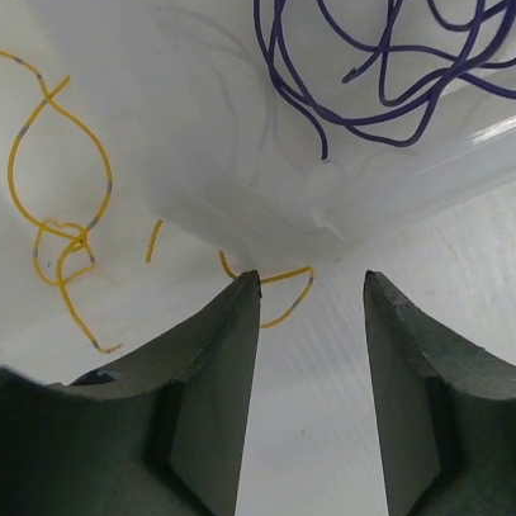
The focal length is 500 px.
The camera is 17.5 cm above the work surface.
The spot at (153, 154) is 0.0 cm above the work surface.
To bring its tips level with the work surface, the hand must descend 3.9 cm.
